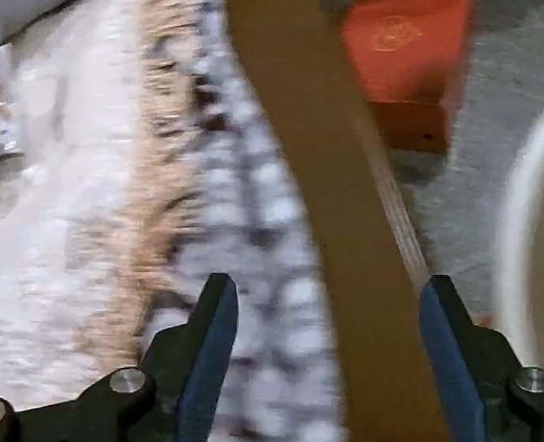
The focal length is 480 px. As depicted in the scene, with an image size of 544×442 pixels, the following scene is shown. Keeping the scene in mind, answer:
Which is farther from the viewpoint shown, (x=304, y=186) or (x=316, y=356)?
(x=304, y=186)

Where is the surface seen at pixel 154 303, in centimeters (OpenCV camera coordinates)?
(-5.2, 3.7, 20.9)

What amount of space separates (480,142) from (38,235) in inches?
26.32

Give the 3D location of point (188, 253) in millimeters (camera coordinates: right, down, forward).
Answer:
(-37, 15, 213)

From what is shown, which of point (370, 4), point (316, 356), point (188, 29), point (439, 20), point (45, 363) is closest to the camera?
point (316, 356)

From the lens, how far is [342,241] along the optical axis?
205 millimetres

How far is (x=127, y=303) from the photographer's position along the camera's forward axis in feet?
0.701

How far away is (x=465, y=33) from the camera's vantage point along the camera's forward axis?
0.707 m

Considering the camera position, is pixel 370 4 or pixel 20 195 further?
pixel 370 4

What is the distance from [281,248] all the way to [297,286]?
0.018 meters

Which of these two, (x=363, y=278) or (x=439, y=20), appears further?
(x=439, y=20)

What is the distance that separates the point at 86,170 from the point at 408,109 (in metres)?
0.517

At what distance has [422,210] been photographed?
70.3 cm

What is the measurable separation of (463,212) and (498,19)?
435mm

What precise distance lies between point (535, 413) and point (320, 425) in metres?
0.106

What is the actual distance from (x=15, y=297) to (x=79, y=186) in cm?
7.6

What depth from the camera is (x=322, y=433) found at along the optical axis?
159 mm

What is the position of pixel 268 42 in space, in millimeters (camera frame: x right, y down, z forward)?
(-4, -111, 289)

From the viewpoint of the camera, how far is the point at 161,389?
3.22 inches

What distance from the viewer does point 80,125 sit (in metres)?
0.302

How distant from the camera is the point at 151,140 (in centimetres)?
26.7

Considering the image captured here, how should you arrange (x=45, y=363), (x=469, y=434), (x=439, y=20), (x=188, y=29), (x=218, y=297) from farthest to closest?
(x=439, y=20) → (x=188, y=29) → (x=45, y=363) → (x=218, y=297) → (x=469, y=434)

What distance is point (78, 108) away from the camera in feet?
1.034
